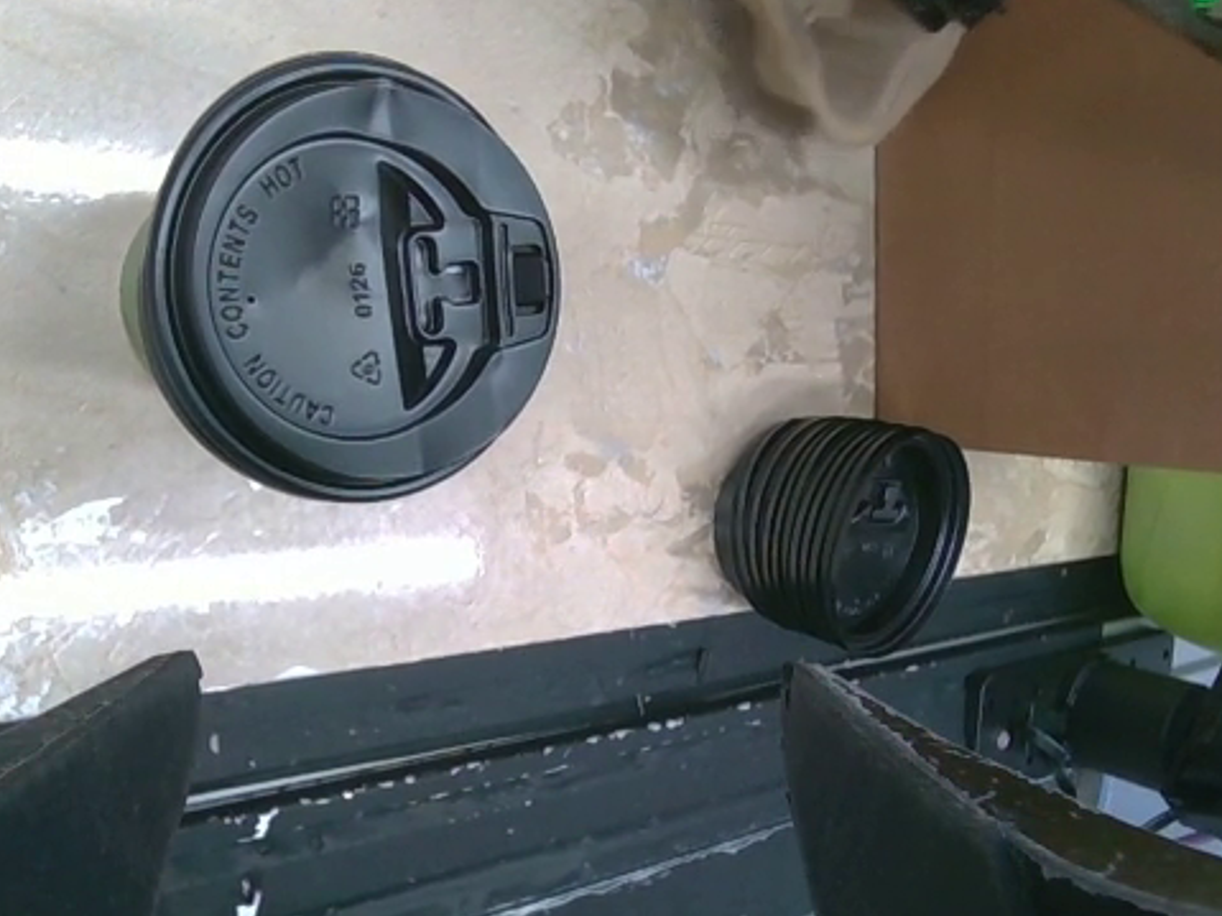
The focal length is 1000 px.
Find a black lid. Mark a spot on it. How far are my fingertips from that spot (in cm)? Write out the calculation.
Where the fingertips would meet: pixel (487, 675), depth ≈ 14.8 cm
Black lid: pixel (353, 287), depth ≈ 19.8 cm
Ahead = object depth − fingertip depth = 19.8 − 14.8 = 5.0 cm
Right of the fingertips ≈ -2.9 cm
Down from the fingertips ≈ -6.9 cm
Total distance = √(ahead² + right² + down²) = √(5.0² + (-2.9)² + (-6.9)²) = 9.0 cm
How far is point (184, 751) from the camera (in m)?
0.141
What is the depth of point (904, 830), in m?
0.099
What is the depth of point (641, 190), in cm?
37.2
